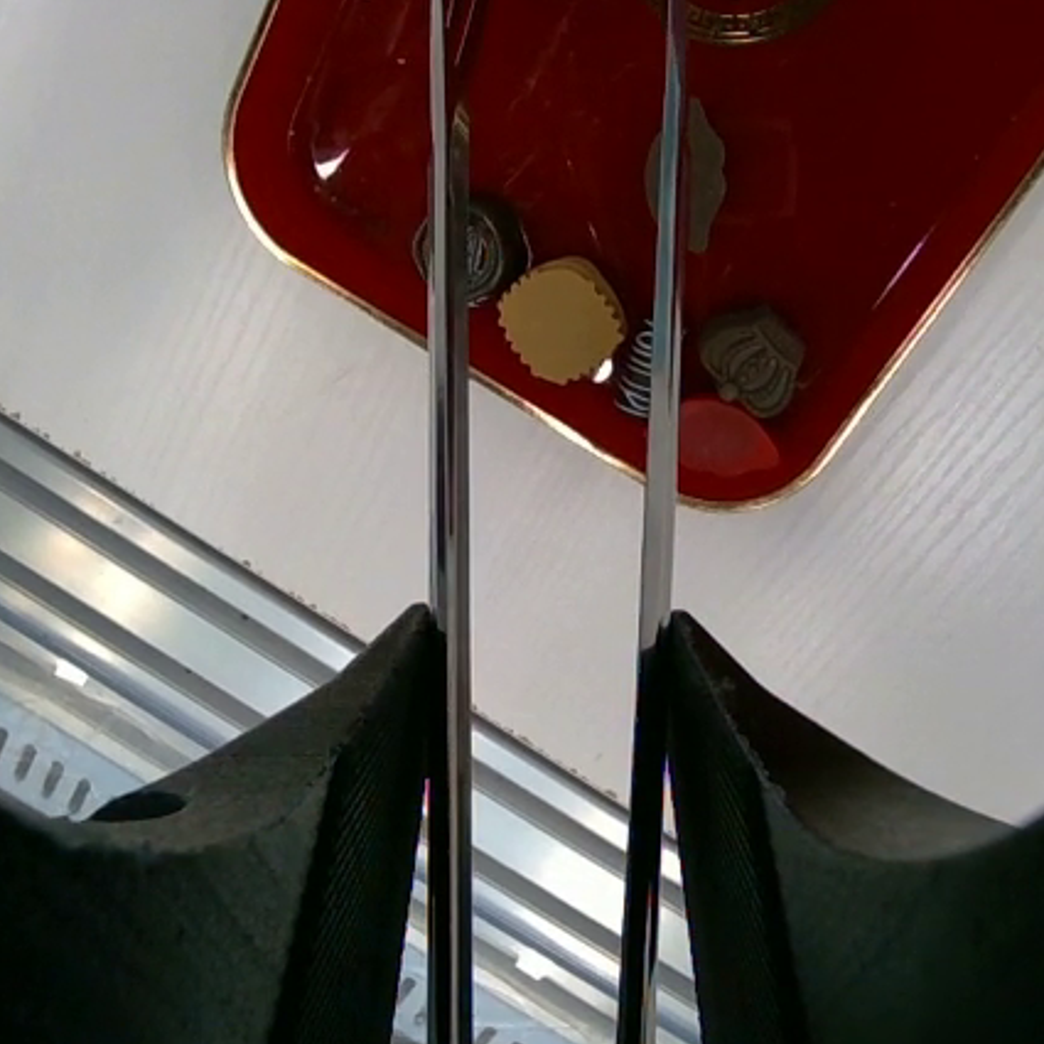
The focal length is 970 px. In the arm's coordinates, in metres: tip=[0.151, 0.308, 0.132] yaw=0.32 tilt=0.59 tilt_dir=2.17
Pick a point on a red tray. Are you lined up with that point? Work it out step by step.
Red tray: at (937, 55)
Spot straight below the gripper: (626, 472)
Error right in the image ≈ 0.065 m
Error up in the image ≈ 0.098 m
Image right, in the arm's axes = (cos(yaw), sin(yaw)) = (cos(0.32), sin(0.32)) = (0.949, 0.315)
Image up, in the arm's axes = (-sin(yaw), cos(yaw)) = (-0.315, 0.949)
Move = error right * image right + error up * image up = 0.065 * (0.949, 0.315) + 0.098 * (-0.315, 0.949) = (0.031, 0.113) m
Goal = tip + move = (0.151, 0.308) + (0.031, 0.113) = (0.182, 0.421) m
Length of the move = sqrt(0.031^2 + 0.113^2) = 0.117 m
Lined up (within 0.02 m)? 0.117 >= 0.02, so no
